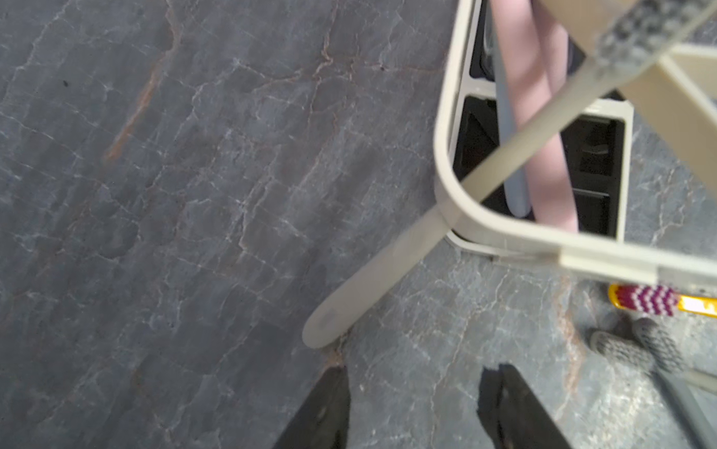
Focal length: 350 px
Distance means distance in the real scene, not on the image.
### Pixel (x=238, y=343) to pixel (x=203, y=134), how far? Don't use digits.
Four inches.

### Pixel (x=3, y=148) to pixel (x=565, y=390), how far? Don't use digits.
Thirteen inches.

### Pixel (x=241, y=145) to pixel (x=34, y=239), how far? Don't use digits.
Five inches.

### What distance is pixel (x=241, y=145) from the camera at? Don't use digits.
Eight inches.

